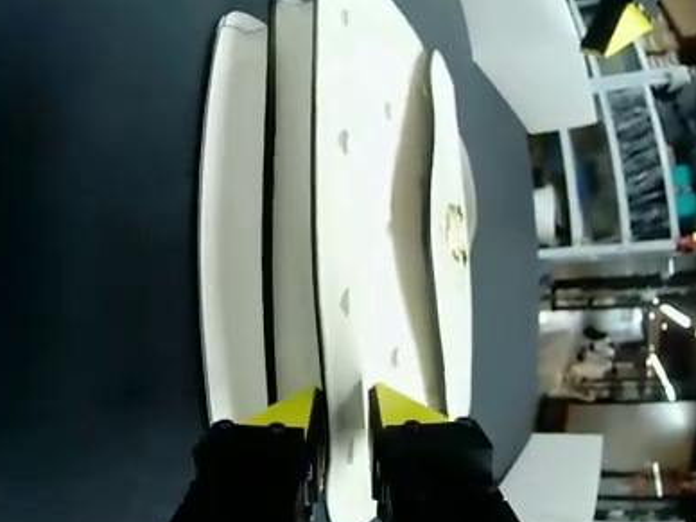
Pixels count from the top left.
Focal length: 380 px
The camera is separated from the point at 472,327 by 34 cm.
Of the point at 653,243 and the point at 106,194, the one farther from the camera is the point at 653,243.
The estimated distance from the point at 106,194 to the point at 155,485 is 10 cm.
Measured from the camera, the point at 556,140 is 245 cm away.
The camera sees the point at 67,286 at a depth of 9 cm.
